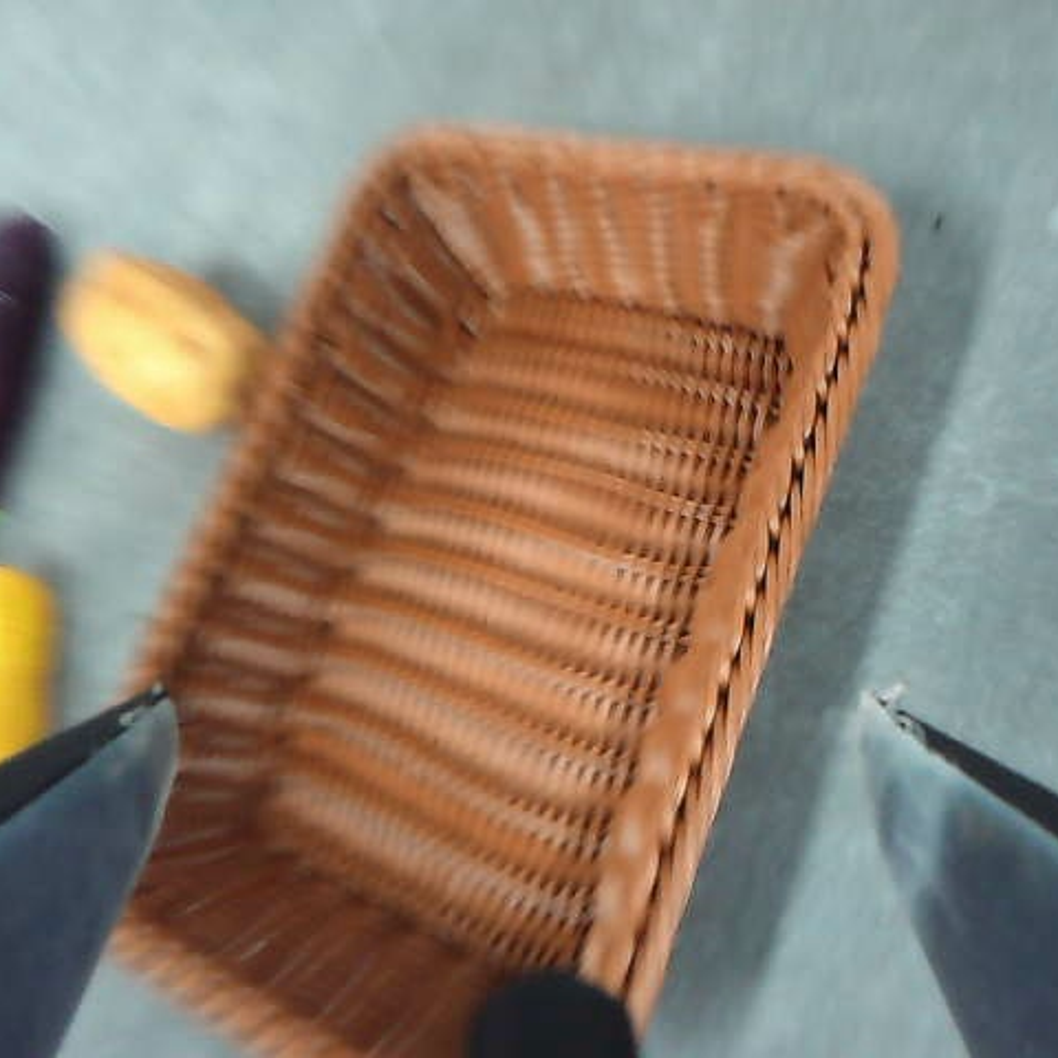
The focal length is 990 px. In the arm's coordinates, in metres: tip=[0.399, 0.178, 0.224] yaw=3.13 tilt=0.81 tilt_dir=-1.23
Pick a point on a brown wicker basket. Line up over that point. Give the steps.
Brown wicker basket: at (461, 640)
Where the gripper would land: (715, 813)
Error right in the image ≈ -0.096 m
Error up in the image ≈ 0.066 m
Image right, in the arm's axes = (cos(yaw), sin(yaw)) = (cos(3.13), sin(3.13)) = (-1.000, 0.012)
Image up, in the arm's axes = (-sin(yaw), cos(yaw)) = (-0.012, -1.000)
Move = error right × image right + error up × image up = -0.096 × (-1.000, 0.012) + 0.066 × (-0.012, -1.000) = (0.095, -0.067) m
Goal = tip + move = (0.399, 0.178) + (0.095, -0.067) = (0.494, 0.111) m
Length of the move = √(0.095² + (-0.067)²) = 0.116 m
Lined up before the move (within 0.02 m)? 0.116 ≥ 0.02, so no
